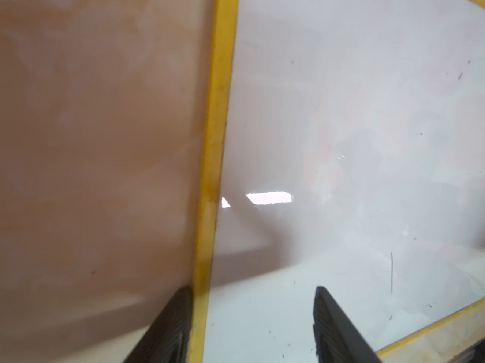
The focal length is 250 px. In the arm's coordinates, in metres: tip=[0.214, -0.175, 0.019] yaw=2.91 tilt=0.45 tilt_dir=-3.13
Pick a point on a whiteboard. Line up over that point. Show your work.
Whiteboard: pixel (403, 108)
Where the gripper would land: (246, 281)
Error right in the image ≈ 0.071 m
Error up in the image ≈ 0.062 m
Image right, in the arm's axes = (cos(yaw), sin(yaw)) = (cos(2.91), sin(2.91)) = (-0.973, 0.230)
Image up, in the arm's axes = (-sin(yaw), cos(yaw)) = (-0.230, -0.973)
Move = error right * image right + error up * image up = 0.071 * (-0.973, 0.230) + 0.062 * (-0.230, -0.973) = (-0.083, -0.044) m
Target = tip + move = (0.214, -0.175) + (-0.083, -0.044) = (0.131, -0.219) m
Distance to move = sqrt((-0.083)^2 + (-0.044)^2) = 0.094 m
Lined up before the move (within 0.02 m)? 0.094 >= 0.02, so no
